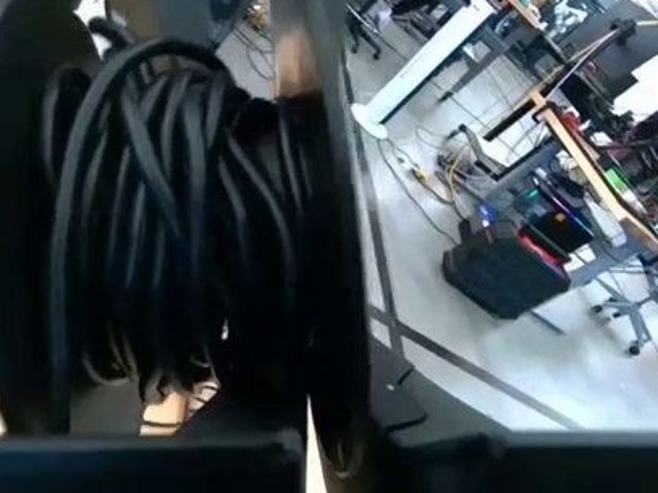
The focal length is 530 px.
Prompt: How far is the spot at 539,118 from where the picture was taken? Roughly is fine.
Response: 3.3 meters

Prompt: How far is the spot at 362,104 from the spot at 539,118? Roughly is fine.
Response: 1.1 meters

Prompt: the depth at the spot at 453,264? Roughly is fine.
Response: 2.7 meters

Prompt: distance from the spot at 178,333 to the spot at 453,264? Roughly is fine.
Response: 2.7 meters

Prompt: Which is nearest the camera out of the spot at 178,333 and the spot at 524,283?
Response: The spot at 178,333

